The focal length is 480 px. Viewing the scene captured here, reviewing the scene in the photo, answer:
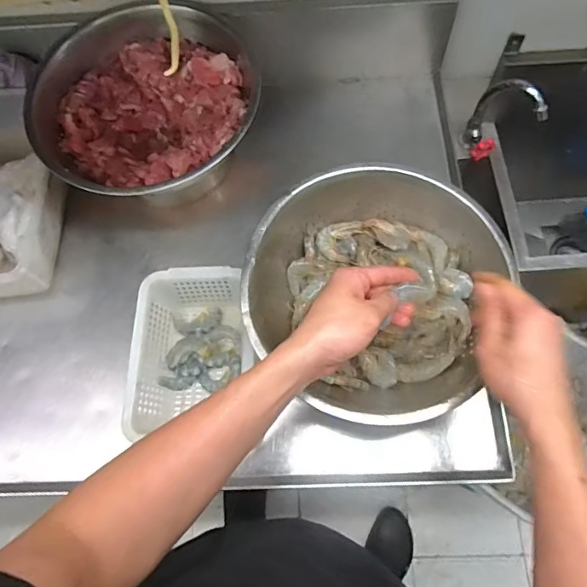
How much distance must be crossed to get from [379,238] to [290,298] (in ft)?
0.50

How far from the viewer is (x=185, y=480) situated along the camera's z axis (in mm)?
407

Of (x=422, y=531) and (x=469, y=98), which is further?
(x=422, y=531)

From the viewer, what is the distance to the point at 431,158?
800 mm

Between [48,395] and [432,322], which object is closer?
[432,322]

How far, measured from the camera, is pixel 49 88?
70.6cm

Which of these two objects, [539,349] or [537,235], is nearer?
[539,349]

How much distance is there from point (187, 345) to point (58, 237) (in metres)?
0.29

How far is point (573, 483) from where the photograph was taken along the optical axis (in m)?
0.38

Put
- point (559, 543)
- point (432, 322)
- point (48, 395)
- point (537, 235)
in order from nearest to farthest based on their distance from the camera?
point (559, 543) < point (432, 322) < point (48, 395) < point (537, 235)

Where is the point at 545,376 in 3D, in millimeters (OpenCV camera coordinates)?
(213, 69, 404)

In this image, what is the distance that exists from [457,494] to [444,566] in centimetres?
18.5

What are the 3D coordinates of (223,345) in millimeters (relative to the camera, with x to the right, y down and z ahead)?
(-101, 74, 706)

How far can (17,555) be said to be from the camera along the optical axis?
334 mm

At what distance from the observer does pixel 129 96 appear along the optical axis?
2.497 feet

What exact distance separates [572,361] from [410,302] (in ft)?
2.52

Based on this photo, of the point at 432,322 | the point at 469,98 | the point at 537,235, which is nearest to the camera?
the point at 432,322

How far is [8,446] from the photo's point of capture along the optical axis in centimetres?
68.6

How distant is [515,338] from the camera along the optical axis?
16.59 inches

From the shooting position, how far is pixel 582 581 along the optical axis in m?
0.36

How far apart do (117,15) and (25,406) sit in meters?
0.60

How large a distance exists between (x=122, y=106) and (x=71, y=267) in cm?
27.4

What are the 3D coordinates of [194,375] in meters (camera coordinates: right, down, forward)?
(-0.137, 0.112, 0.680)
